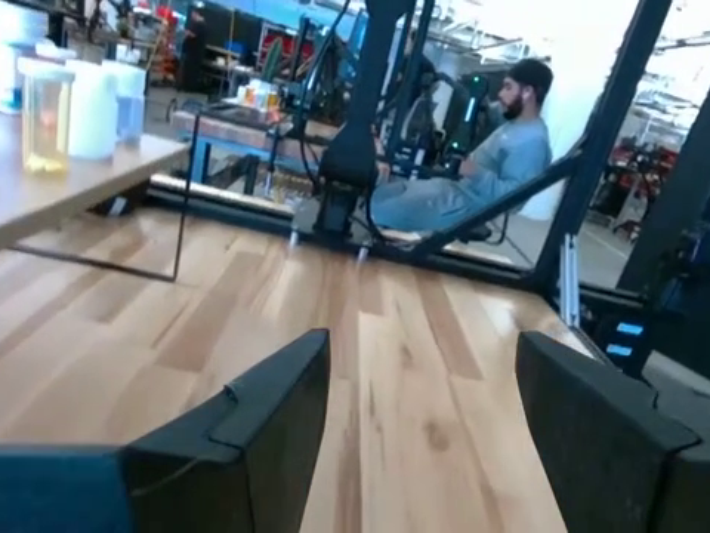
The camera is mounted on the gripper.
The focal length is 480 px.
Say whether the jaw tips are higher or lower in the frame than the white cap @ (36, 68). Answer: Lower.
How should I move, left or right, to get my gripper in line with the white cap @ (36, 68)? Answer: Left.
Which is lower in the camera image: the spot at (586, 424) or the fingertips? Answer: The spot at (586, 424).
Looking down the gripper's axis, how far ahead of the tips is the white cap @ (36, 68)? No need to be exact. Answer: 0.19 metres.
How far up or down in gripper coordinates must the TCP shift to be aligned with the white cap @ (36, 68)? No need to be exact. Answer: 0.07 metres up.
